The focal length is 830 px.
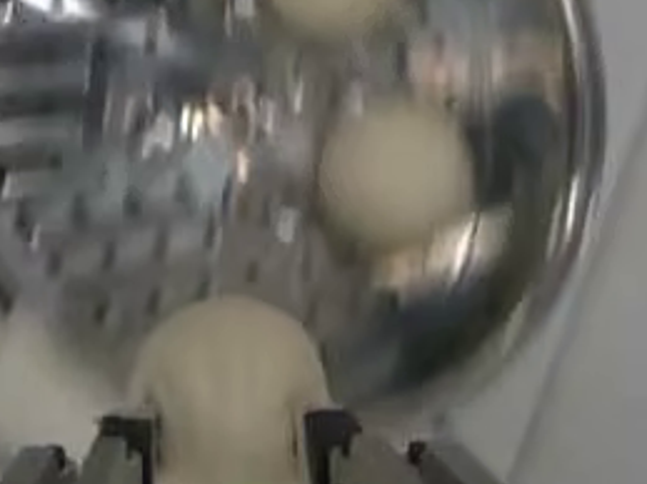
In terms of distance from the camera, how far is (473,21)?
420 millimetres

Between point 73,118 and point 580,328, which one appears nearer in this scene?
point 73,118

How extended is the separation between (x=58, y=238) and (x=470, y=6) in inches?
9.05

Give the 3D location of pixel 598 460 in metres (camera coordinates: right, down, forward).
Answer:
(0.185, 0.150, 0.607)

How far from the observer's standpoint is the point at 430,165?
391mm

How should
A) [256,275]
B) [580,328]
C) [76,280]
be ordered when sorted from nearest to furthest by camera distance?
[76,280]
[256,275]
[580,328]

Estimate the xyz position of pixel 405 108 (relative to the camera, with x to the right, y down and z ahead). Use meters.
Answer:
(0.038, -0.064, 0.407)

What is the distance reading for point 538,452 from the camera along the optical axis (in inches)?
23.73

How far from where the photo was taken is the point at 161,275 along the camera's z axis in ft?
1.189

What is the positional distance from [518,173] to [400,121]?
58 mm

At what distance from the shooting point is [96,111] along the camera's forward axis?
1.166 ft

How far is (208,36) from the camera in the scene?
0.383 meters

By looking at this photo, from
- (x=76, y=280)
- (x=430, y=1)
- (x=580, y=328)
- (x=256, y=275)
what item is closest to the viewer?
(x=76, y=280)

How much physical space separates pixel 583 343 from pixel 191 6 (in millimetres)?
396

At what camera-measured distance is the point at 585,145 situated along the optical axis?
1.245 ft

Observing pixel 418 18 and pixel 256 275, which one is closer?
pixel 256 275

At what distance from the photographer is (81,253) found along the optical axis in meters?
0.347

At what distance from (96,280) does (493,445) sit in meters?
0.343

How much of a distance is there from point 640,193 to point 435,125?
1.059 feet

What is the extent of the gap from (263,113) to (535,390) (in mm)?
323

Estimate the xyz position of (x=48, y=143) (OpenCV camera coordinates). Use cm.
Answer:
(-11.9, -4.3, 34.4)

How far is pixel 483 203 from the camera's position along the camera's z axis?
39.6cm

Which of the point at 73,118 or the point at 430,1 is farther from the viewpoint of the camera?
the point at 430,1
